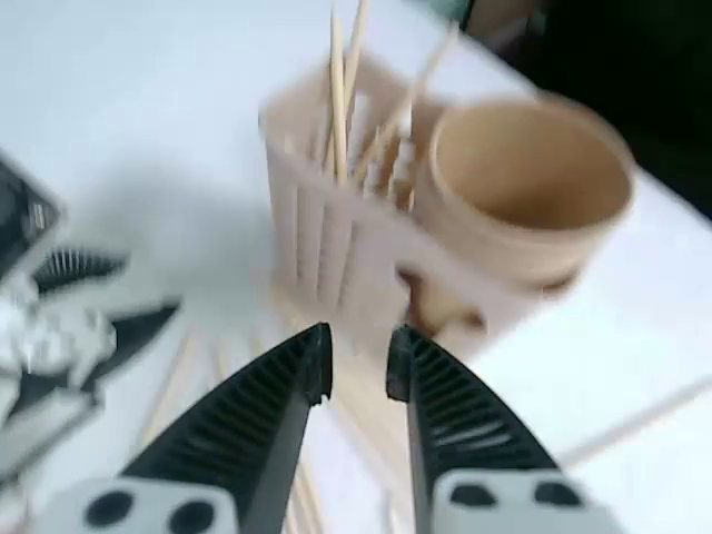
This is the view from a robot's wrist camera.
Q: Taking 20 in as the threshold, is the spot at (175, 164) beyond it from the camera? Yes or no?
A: No.
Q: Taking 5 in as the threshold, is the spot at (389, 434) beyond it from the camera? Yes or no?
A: Yes.
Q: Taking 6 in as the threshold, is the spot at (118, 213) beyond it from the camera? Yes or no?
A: Yes.
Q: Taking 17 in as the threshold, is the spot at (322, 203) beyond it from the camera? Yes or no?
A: No.
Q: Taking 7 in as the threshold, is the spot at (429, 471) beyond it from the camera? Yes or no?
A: No.
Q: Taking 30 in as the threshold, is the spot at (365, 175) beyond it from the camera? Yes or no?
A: No.
